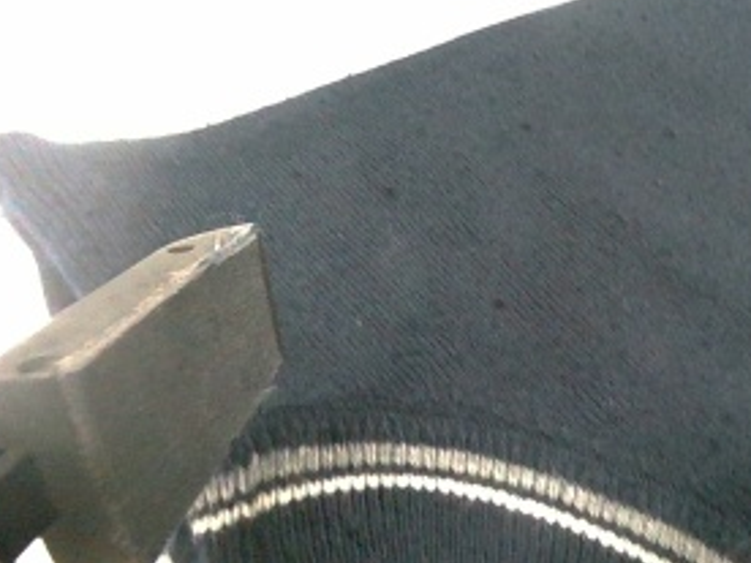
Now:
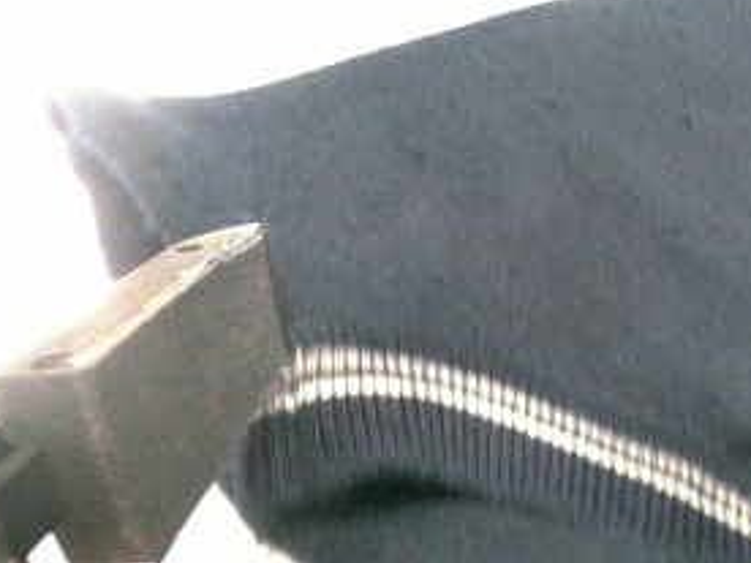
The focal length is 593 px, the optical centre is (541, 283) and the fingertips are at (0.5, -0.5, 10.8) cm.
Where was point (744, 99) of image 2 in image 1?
[726, 104]
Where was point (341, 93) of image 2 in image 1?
[305, 128]
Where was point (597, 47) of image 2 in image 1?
[570, 61]
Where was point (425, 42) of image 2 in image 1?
[391, 67]
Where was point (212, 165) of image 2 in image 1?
[163, 218]
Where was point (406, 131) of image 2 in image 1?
[375, 165]
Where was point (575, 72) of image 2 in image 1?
[549, 89]
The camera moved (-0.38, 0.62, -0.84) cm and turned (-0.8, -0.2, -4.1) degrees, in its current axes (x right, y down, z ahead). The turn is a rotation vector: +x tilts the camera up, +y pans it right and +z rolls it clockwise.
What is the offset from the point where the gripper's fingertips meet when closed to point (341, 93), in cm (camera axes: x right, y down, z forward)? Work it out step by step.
Same point in image 1: (305, 128)
Lens distortion: small
Corrected for the turn = (305, 128) rotated by (0.8, 0.2, 4.1) degrees = (318, 103)
Disparity in x = 318 − 341 = -23 px
Pixels from centre = 318 − 541 = -223 px
Depth = (focal length × move right − pixels from centre × move ahead) ÷ disparity = (593 × (-0.38) − (-223) × (-0.84)) ÷ (-23) = (-225.34 − 187.32) ÷ (-23) = -412.66 ÷ (-23) = 17.9 cm
Right of the camera = (x − centre x) × depth ÷ focal length = (341 − 541) × 17.9 ÷ 593 = -6.0 cm
Down from the camera = (y − centre y) × depth ÷ focal length = (93 − 283) × 17.9 ÷ 593 = -5.7 cm
From the fingertips = (right, down, depth) − fingertips = (-6.0, -5.7, 17.9) − (0.5, -0.5, 10.8) = (-6.5, -5.2, 7.1) cm
Is that point where the fingertips would close? no
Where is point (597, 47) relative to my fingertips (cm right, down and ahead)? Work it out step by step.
Same point in image 1: (570, 61)
Lens distortion: small
Corrected for the turn = (570, 61) rotated by (0.8, 0.2, 4.1) degrees = (588, 54)
Disparity in x = 588 − 597 = -9 px, too small to triangulate
Estimated depth ≈ 21.5 cm
Right of the camera = (x − centre x) × depth ÷ focal length = (597 − 541) × 21.5 ÷ 593 = 2.0 cm
Down from the camera = (y − centre y) × depth ÷ focal length = (47 − 283) × 21.5 ÷ 593 = -8.6 cm
From the fingertips = (right, down, depth) − fingertips = (2.0, -8.6, 21.5) − (0.5, -0.5, 10.8) = (1.5, -8.1, 10.7) cm
Is that point where the fingertips would close? no
